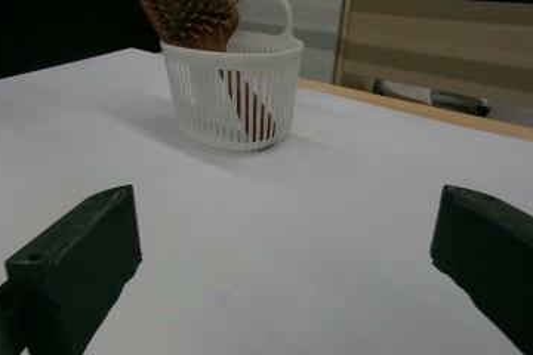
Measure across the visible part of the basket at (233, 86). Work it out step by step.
Real span ≈ 13.1 cm
Opposite edges: (174, 109), (300, 64)
Span in pixels = √((300 - 174)² + (109 - 64)²) = 134 px
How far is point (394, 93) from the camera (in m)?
1.918
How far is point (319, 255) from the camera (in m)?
0.212
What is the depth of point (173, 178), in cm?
28.4
